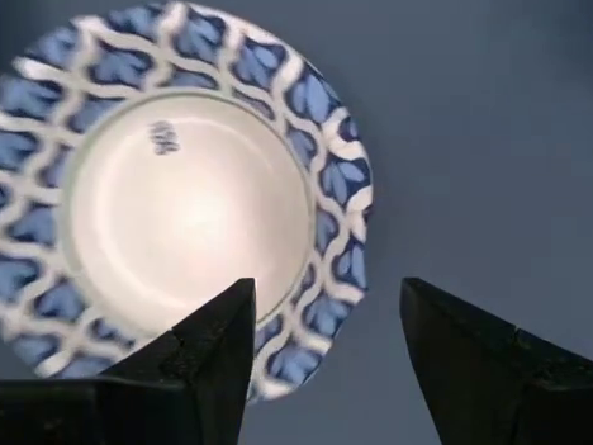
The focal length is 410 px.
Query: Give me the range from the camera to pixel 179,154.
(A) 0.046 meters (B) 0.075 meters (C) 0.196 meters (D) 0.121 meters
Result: C
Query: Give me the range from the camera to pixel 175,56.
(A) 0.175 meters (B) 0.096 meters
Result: A
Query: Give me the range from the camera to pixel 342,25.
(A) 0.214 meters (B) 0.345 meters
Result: A
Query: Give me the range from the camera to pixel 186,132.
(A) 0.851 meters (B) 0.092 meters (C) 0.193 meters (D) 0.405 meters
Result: C
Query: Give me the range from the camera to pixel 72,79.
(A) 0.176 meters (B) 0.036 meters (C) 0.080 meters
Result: A
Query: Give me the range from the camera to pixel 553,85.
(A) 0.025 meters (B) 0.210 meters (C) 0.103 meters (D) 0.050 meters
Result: B
